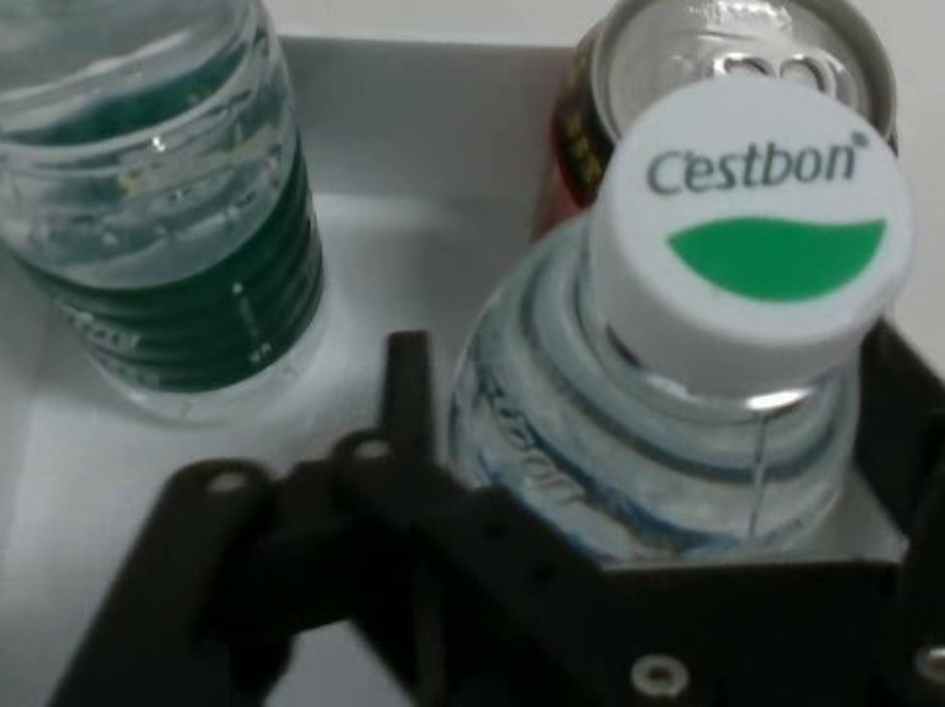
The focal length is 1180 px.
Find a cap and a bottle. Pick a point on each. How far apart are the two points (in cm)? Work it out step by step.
Cap: at (753, 217), depth: about 11.9 cm
Bottle: at (103, 77), depth: about 17.6 cm
Gap across the image: about 8.4 cm
Depth gap = 17.6 - 11.9 = 5.7 cm
Total distance = sqrt(gap across the image^2 + depth gap^2) = sqrt(8.4^2 + 5.7^2) = 10.2 cm
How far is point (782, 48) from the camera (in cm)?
21.3
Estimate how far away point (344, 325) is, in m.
0.314
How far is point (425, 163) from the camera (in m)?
0.311
